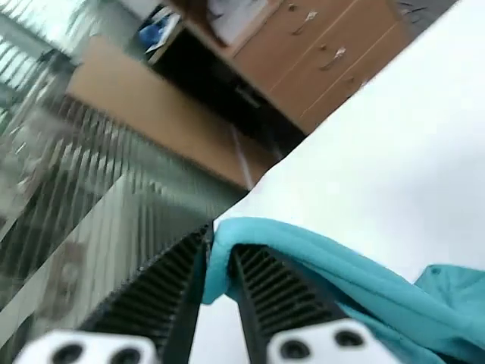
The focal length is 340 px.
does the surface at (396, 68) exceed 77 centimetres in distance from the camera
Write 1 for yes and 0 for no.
0
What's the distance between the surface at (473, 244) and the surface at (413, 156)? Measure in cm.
13.1 centimetres
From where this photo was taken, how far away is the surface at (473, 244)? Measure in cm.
33.3 centimetres
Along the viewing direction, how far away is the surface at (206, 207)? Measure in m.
1.239 metres
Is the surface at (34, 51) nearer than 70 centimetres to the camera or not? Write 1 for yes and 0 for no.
0
